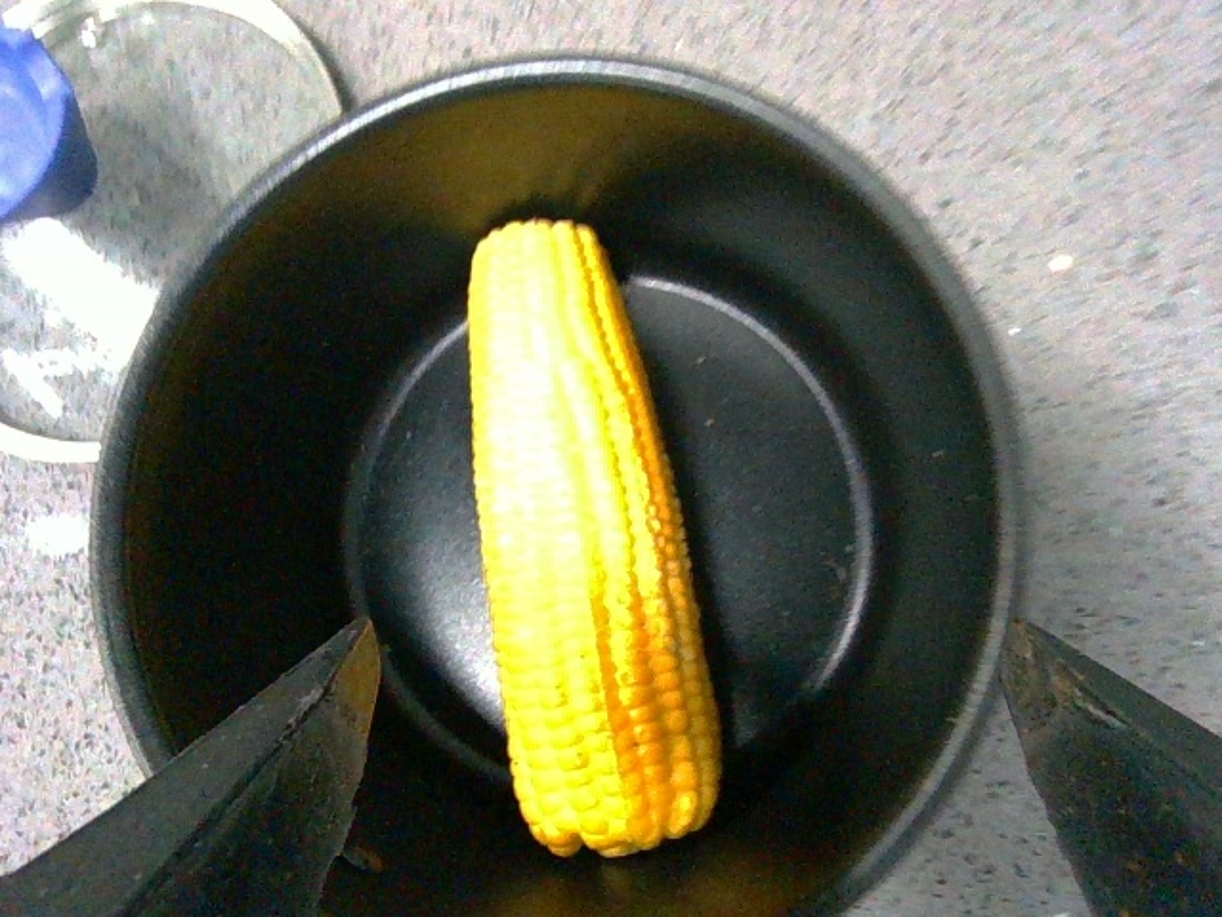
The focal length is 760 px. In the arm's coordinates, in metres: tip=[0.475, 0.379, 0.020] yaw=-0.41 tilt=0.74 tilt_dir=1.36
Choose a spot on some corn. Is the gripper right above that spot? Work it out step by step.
Corn: at (613, 730)
Spot straight below the gripper: (703, 632)
Error right in the picture ≈ -0.018 m
Error up in the picture ≈ -0.021 m
Picture right, in the arm's axes = (cos(yaw), sin(yaw)) = (cos(-0.41), sin(-0.41)) = (0.917, -0.399)
Picture up, in the arm's axes = (-sin(yaw), cos(yaw)) = (0.399, 0.917)
Move = error right · picture right + error up · picture up = -0.018 · (0.917, -0.399) + (-0.021) · (0.399, 0.917) = (-0.025, -0.012) m
Goal = tip + move = (0.475, 0.379) + (-0.025, -0.012) = (0.450, 0.367) m
Distance to move = √((-0.025)² + (-0.012)²) = 0.028 m
Lined up (within 0.02 m)? 0.028 ≥ 0.02, so no
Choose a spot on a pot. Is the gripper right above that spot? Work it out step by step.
Pot: at (287, 497)
Spot straight below the gripper: (703, 632)
Error right in the picture ≈ -0.109 m
Error up in the picture ≈ 0.033 m
Picture right, in the arm's axes = (cos(yaw), sin(yaw)) = (cos(-0.41), sin(-0.41)) = (0.917, -0.399)
Picture up, in the arm's axes = (-sin(yaw), cos(yaw)) = (0.399, 0.917)
Move = error right · picture right + error up · picture up = -0.109 · (0.917, -0.399) + 0.033 · (0.399, 0.917) = (-0.087, 0.074) m
Goal = tip + move = (0.475, 0.379) + (-0.087, 0.074) = (0.388, 0.453) m
Distance to move = √((-0.087)² + 0.074²) = 0.114 m
Lined up (within 0.02 m)? 0.114 ≥ 0.02, so no
